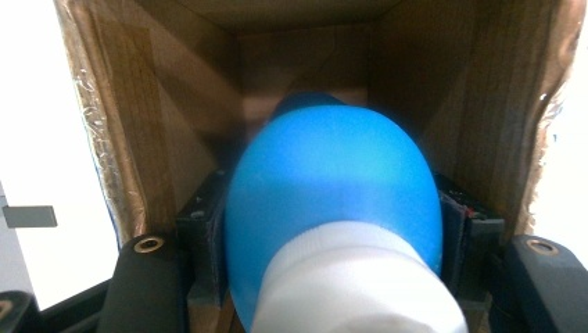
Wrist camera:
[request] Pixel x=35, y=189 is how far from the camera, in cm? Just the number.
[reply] 27.7
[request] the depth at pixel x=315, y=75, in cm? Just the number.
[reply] 21.9
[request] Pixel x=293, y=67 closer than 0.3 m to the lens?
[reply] Yes.
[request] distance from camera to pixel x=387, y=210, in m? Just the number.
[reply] 0.065
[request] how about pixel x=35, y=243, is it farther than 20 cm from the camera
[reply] Yes.
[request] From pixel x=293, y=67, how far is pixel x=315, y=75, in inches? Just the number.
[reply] 0.7
